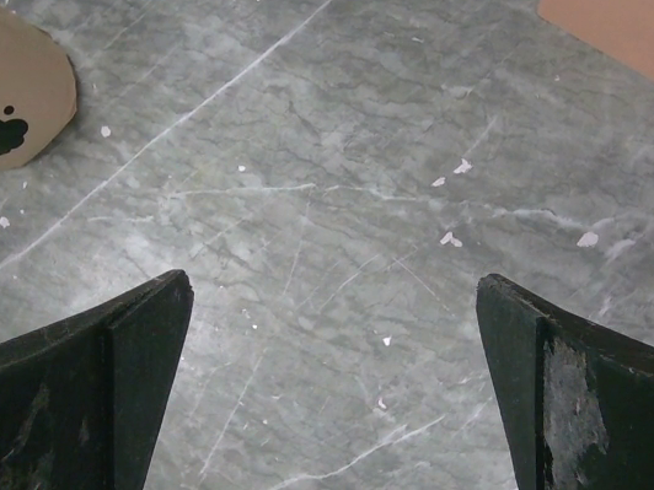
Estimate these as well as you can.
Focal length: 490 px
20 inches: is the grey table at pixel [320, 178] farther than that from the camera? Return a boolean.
False
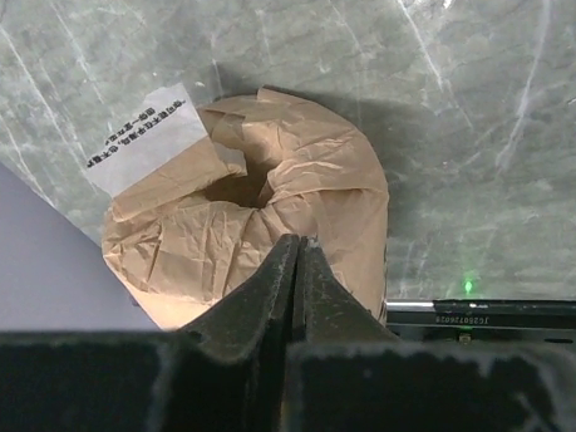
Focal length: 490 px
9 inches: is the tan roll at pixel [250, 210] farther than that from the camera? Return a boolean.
False
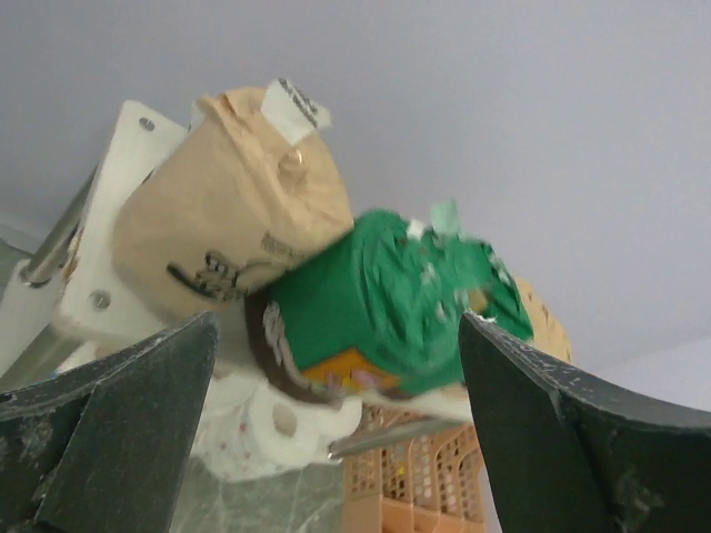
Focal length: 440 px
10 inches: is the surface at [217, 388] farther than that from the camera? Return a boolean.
True
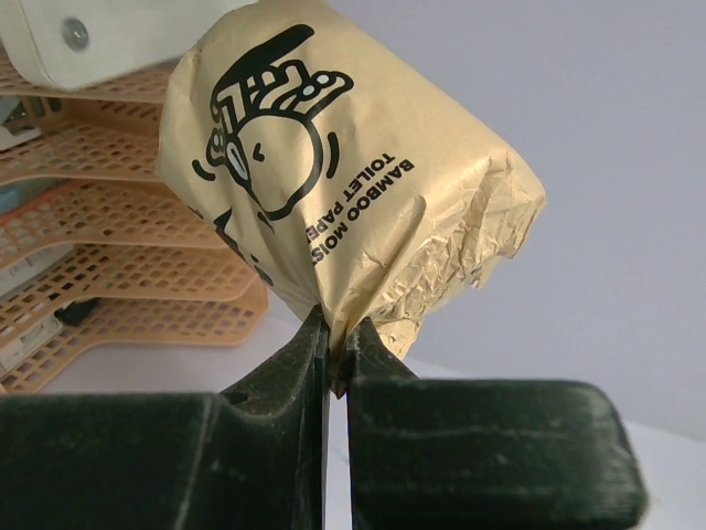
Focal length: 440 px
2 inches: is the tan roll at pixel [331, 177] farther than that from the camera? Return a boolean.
True
